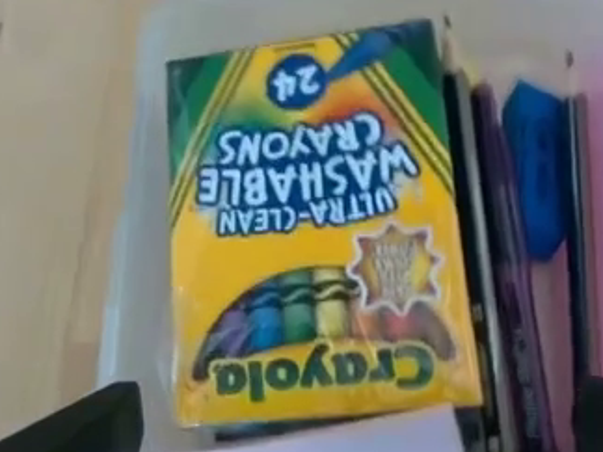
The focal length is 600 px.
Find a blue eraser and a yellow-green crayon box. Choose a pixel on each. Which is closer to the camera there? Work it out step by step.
Blue eraser: at (535, 118), depth ≈ 17.5 cm
Yellow-green crayon box: at (317, 235), depth ≈ 14.2 cm
Comparison: 14.2 < 17.5
Closer: yellow-green crayon box
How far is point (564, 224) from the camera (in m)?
0.170
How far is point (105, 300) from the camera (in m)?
0.191
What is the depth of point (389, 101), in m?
0.149
